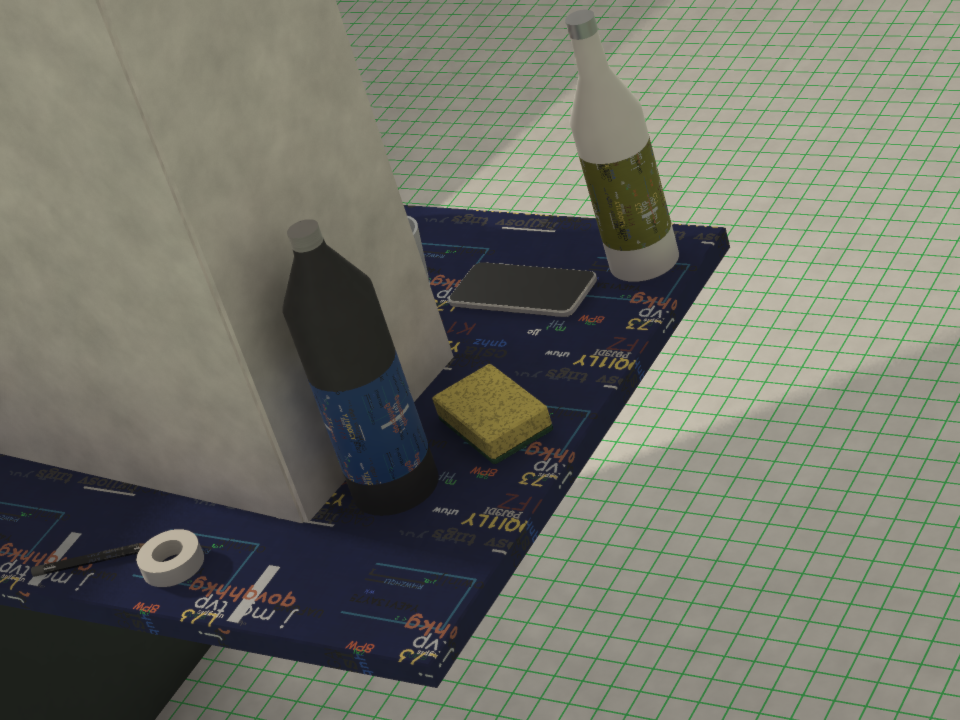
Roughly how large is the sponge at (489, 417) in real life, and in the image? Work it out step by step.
Actual size ≈ 8.0 cm
Endpoints: (468, 443), (517, 384)
Size in pixels = √((517 - 468)² + (443 - 384)²) = 77 px
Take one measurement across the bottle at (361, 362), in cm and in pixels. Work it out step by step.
Actual size ≈ 8.6 cm
Endpoints: (309, 382), (395, 350)
Size in pixels = √((395 - 309)² + (382 - 350)²) = 92 px
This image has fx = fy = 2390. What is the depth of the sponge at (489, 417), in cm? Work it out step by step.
Depth = focal length · actual size / size in pixels = 2390 · 8.0 / 77 = 248.3 cm
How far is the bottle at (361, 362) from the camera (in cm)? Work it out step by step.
Depth = focal length · actual size / size in pixels = 2390 · 8.6 / 92 = 223.4 cm
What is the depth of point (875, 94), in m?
4.217
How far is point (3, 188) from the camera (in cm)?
226.9
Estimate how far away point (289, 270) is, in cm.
227.2
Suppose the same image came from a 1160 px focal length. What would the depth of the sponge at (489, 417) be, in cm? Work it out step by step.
Depth = focal length · actual size / size in pixels = 1160 · 8.0 / 77 = 120.5 cm
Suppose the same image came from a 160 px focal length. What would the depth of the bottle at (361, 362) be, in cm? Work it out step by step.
Depth = focal length · actual size / size in pixels = 160 · 8.6 / 92 = 15.0 cm
